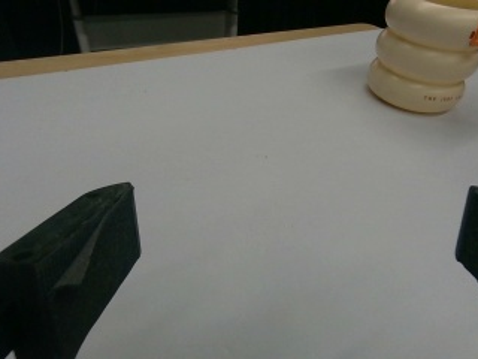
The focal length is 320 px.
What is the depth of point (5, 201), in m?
0.192
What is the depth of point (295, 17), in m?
1.754
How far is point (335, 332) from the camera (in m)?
0.155
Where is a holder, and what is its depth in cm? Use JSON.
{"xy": [429, 57], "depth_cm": 29.6}
